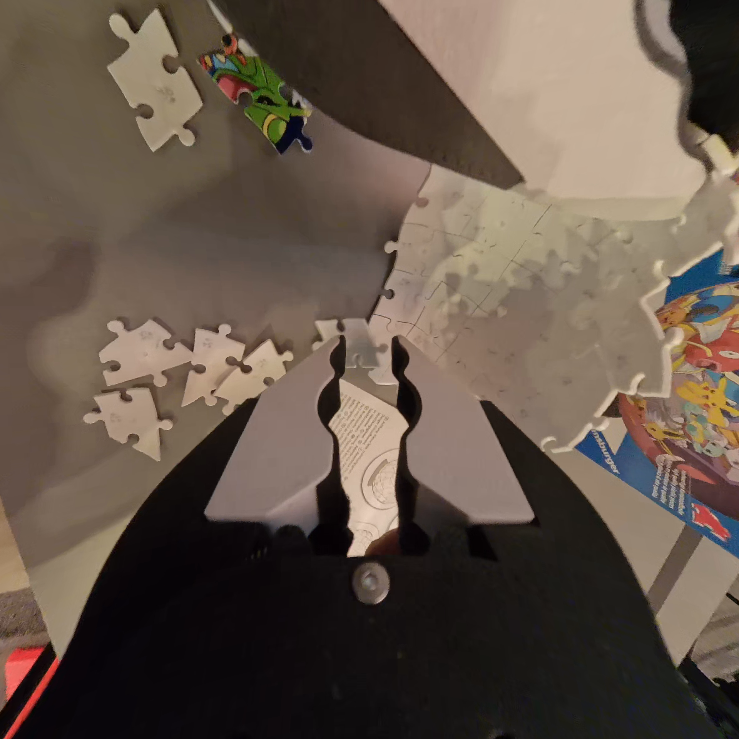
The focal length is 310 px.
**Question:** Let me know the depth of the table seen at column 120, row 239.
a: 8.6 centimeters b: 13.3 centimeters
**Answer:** b

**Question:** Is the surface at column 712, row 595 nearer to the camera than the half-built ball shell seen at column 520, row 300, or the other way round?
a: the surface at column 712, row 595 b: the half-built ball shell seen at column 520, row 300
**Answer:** b

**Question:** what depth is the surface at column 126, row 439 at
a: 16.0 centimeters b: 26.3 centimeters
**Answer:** a

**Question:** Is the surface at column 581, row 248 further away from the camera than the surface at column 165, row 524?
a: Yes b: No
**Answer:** a

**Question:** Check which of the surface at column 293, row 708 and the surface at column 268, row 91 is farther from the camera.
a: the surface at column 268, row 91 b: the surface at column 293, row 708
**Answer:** a

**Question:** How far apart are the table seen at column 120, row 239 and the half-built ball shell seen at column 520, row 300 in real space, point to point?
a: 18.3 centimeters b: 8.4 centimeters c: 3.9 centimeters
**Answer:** a

